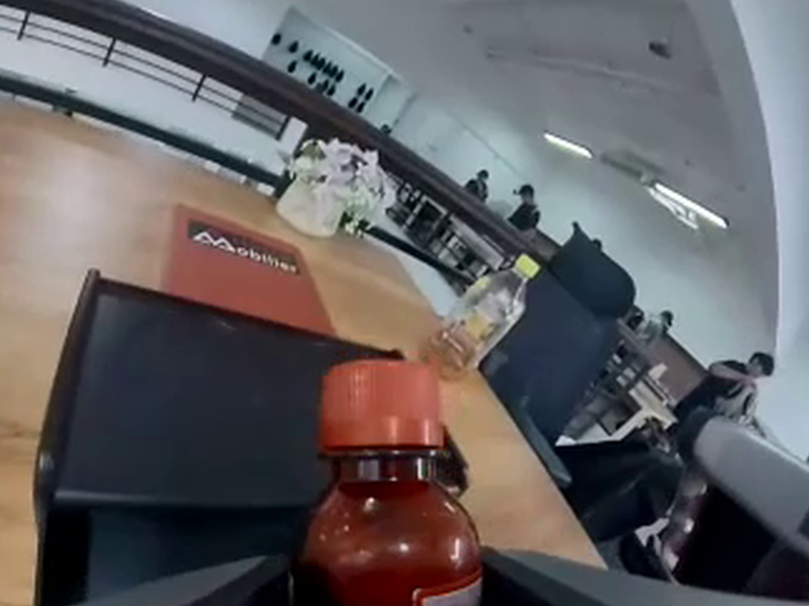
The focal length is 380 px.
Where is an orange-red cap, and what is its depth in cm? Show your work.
Location: (376, 401)
Edges: (378, 361), (381, 446)
Apparent size = √((381 − 378)² + (446 − 361)²) = 85 px
Actual size ≈ 1.8 cm
Depth = focal length × actual size ÷ apparent size = 380 × 1.8 ÷ 85 = 8.0 cm
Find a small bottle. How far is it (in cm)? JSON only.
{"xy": [386, 567], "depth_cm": 7.0}
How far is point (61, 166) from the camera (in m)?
0.38
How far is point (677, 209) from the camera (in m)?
4.21
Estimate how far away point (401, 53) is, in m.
5.00
